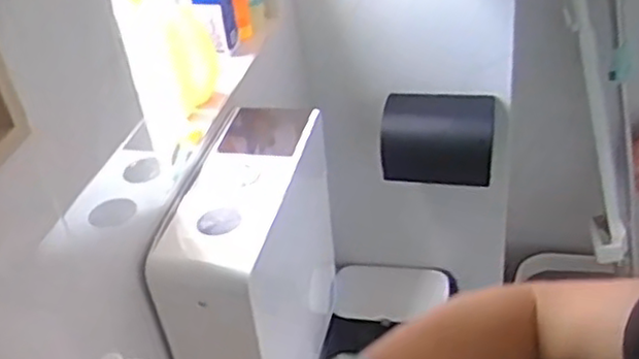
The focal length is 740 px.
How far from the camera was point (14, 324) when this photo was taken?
862mm

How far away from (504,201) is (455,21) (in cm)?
61.7

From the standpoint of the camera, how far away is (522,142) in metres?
1.728

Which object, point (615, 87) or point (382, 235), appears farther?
point (382, 235)

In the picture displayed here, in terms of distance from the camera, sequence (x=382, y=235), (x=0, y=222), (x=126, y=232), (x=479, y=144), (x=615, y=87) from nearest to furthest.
(x=0, y=222) → (x=126, y=232) → (x=479, y=144) → (x=615, y=87) → (x=382, y=235)

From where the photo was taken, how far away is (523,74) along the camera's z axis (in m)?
1.578

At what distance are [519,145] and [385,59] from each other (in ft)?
1.545

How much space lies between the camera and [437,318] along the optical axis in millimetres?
433

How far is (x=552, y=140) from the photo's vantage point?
1.742m

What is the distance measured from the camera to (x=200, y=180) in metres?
0.992

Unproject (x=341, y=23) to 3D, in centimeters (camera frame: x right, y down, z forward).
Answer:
(4.2, -29.6, 140.3)

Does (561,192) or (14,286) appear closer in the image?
(14,286)

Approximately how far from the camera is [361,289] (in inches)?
64.30

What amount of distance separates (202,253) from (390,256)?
3.343ft

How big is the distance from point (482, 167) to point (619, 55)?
0.425 m

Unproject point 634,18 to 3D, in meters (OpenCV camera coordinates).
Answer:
(0.656, -0.336, 1.531)

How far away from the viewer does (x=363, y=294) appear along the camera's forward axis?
5.355ft

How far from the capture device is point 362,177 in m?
1.678

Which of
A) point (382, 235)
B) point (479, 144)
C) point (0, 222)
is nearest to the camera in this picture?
point (0, 222)

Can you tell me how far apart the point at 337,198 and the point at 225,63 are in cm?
57.6

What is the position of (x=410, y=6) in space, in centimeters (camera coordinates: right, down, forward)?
(16.9, -31.9, 136.6)

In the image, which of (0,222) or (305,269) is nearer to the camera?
(0,222)

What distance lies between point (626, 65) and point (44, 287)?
1253 millimetres
